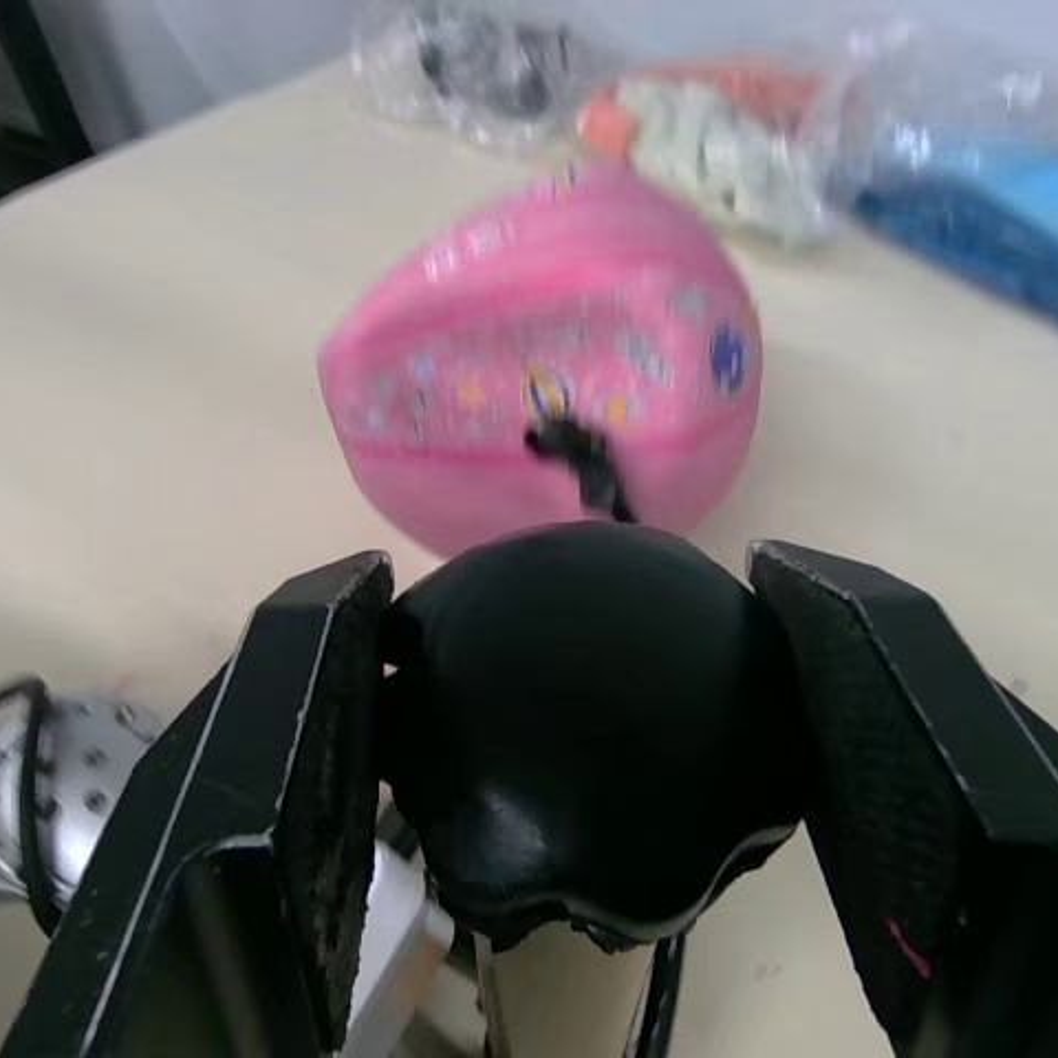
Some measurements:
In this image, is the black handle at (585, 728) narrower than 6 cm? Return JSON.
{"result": true}
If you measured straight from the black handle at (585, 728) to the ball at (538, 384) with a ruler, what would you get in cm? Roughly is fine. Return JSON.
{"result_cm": 24}
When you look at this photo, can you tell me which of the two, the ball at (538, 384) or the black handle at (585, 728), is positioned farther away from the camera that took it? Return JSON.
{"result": "ball"}
